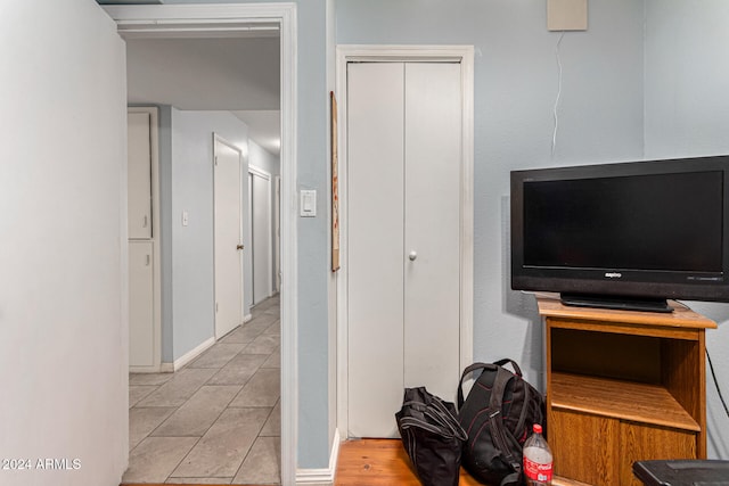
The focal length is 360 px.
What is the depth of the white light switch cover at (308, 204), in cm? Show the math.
Edge pixels: (308, 189), (308, 217)
Actual size ≈ 12.0 cm
Apparent size = 217 - 189 = 28 px
Depth = focal length · actual size / apparent size = 360 · 12.0 / 28 = 154.3 cm
